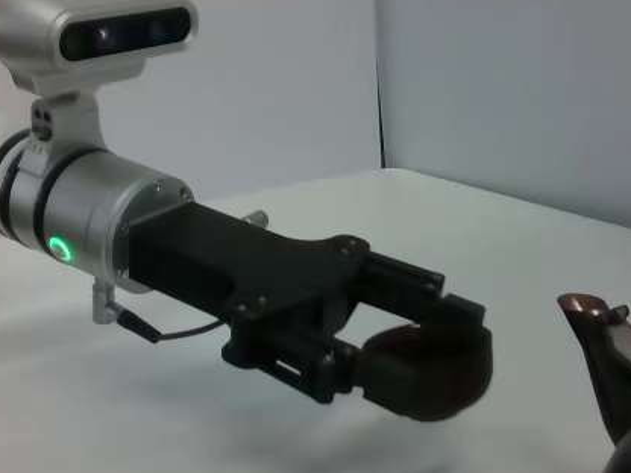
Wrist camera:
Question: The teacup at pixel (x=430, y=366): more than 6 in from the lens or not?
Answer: Yes

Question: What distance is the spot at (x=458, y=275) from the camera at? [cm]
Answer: 64.5 cm

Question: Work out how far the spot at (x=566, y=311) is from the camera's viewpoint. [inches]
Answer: 12.4 in

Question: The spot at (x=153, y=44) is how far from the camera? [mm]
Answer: 390 mm

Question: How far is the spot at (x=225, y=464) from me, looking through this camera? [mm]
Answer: 412 mm

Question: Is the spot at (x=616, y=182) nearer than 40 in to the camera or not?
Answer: Yes

